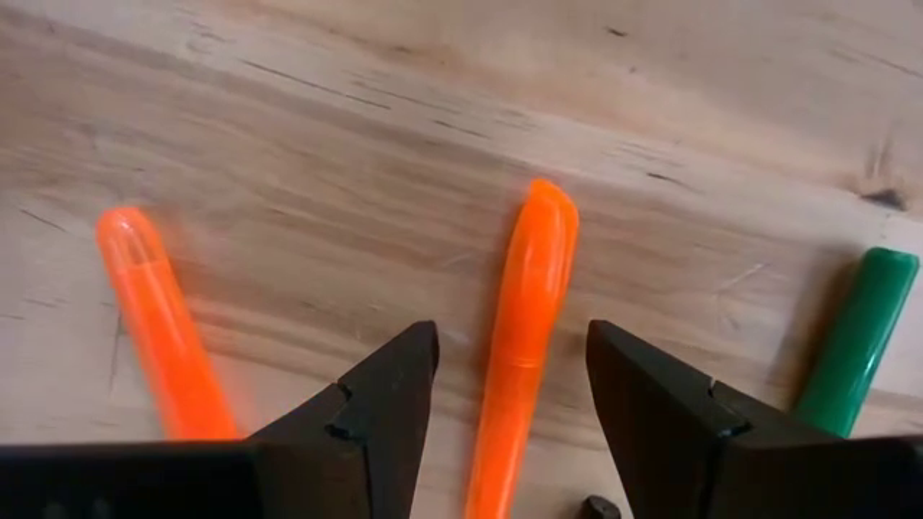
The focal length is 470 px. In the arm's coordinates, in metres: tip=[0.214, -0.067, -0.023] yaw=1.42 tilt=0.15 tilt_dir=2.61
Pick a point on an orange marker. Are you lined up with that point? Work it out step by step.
Orange marker: pixel (540, 254)
Going straight down, the gripper lands at: (516, 339)
Error right in the picture ≈ 0.003 m
Error up in the picture ≈ 0.023 m
Picture right, in the arm's axes = (cos(yaw), sin(yaw)) = (cos(1.42), sin(1.42)) = (0.150, 0.989)
Picture up, in the arm's axes = (-sin(yaw), cos(yaw)) = (-0.989, 0.150)
Move = error right × picture right + error up × picture up = 0.003 × (0.150, 0.989) + 0.023 × (-0.989, 0.150) = (-0.022, 0.006) m
Target = tip + move = (0.214, -0.067) + (-0.022, 0.006) = (0.192, -0.061) m
Distance to move = √((-0.022)² + 0.006²) = 0.023 m
Lined up (within 0.02 m)? 0.023 ≥ 0.02, so no
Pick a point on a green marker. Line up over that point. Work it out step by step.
Green marker: pixel (831, 401)
Going straight down, the gripper lands at: (516, 339)
Error right in the picture ≈ 0.075 m
Error up in the picture ≈ -0.015 m
Picture right, in the arm's axes = (cos(yaw), sin(yaw)) = (cos(1.42), sin(1.42)) = (0.150, 0.989)
Picture up, in the arm's axes = (-sin(yaw), cos(yaw)) = (-0.989, 0.150)
Move = error right × picture right + error up × picture up = 0.075 × (0.150, 0.989) + (-0.015) × (-0.989, 0.150) = (0.026, 0.072) m
Target = tip + move = (0.214, -0.067) + (0.026, 0.072) = (0.240, 0.005) m
Distance to move = √(0.026² + 0.072²) = 0.077 m
Lined up before the move (within 0.02 m)? 0.077 ≥ 0.02, so no
